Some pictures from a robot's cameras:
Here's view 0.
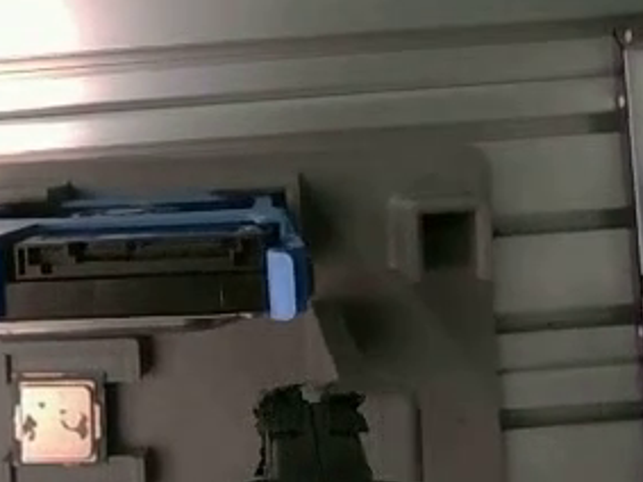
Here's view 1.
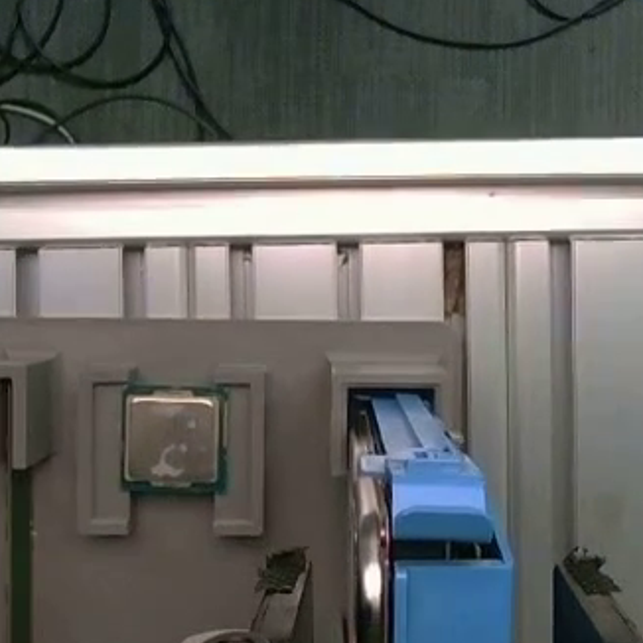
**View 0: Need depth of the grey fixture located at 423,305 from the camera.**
Approx. 14.4 in

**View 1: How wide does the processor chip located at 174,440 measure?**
Approx. 1.4 in

